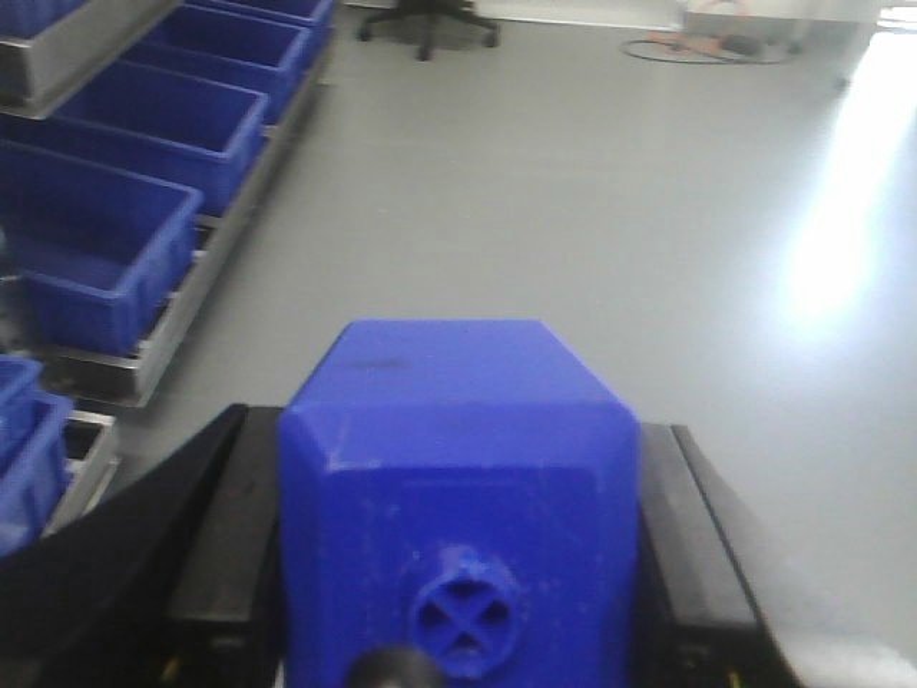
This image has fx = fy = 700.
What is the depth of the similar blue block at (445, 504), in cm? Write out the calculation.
Physical size ≈ 4.5 cm
Edge pixels: (281, 504), (636, 504)
Size in the image = 636 - 281 = 355 px
Depth = focal length * physical size / size in the image = 700 * 4.5 / 355 = 8.9 cm
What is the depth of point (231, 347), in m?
1.609
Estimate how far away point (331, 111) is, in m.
2.634
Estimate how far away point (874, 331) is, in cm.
170.8
